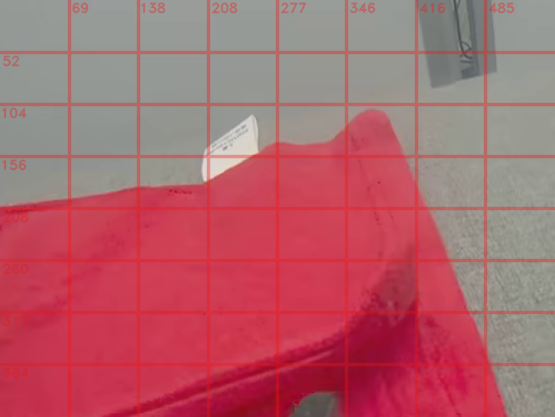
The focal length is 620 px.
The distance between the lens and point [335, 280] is 190 mm.
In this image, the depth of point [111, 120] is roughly 627 mm.
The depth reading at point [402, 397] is 145 mm.
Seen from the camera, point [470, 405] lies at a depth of 138 mm.
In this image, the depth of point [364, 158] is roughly 242 mm.
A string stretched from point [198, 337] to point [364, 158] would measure 96 mm.
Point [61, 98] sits 618 mm from the camera.
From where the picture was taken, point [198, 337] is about 187 mm away.
